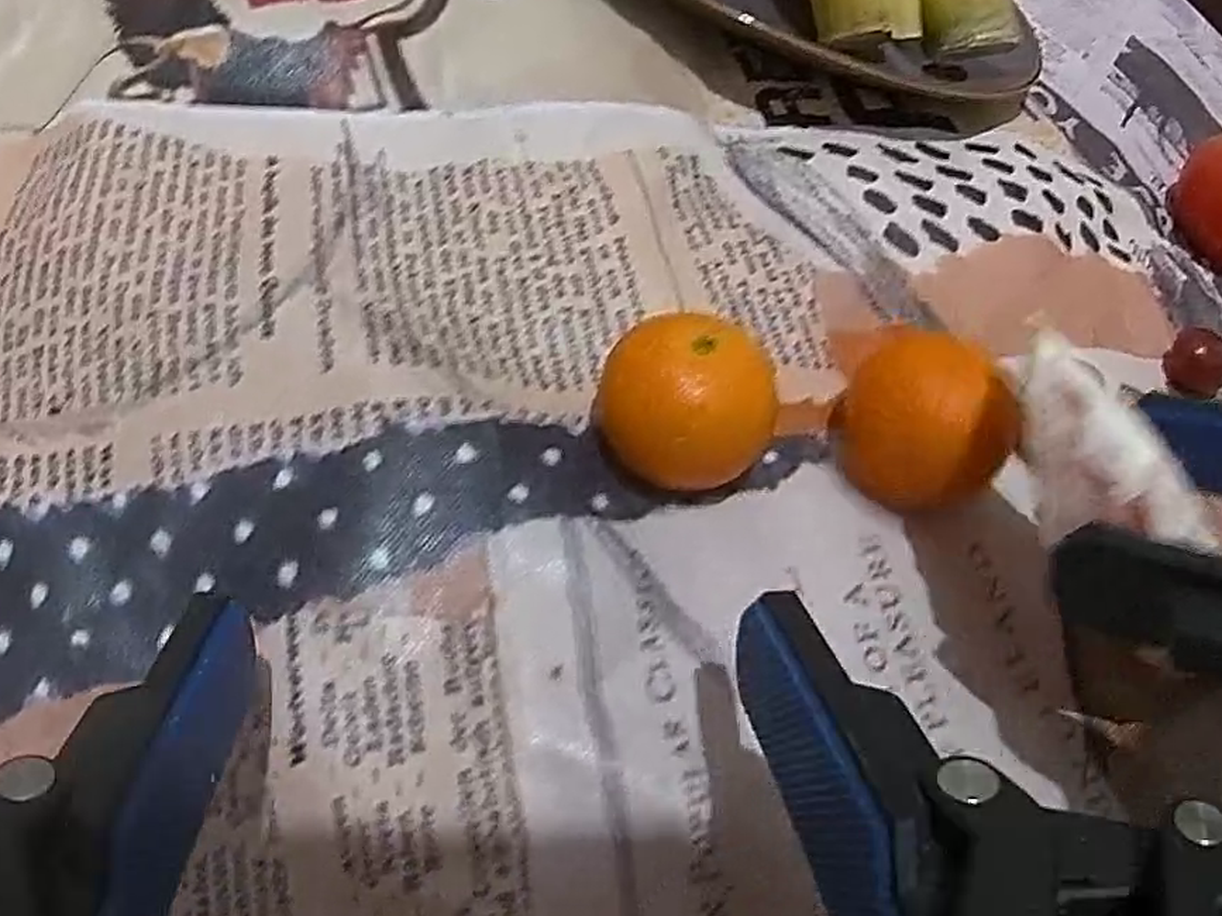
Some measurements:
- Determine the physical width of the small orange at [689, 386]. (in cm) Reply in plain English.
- The real width of the small orange at [689, 386] is roughly 3.4 centimetres.
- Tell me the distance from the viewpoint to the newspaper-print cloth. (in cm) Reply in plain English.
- The z-distance from the camera to the newspaper-print cloth is 16.5 centimetres.
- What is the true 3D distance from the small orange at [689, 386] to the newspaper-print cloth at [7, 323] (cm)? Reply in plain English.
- A string stretched from the small orange at [689, 386] to the newspaper-print cloth at [7, 323] would measure 14.0 centimetres.
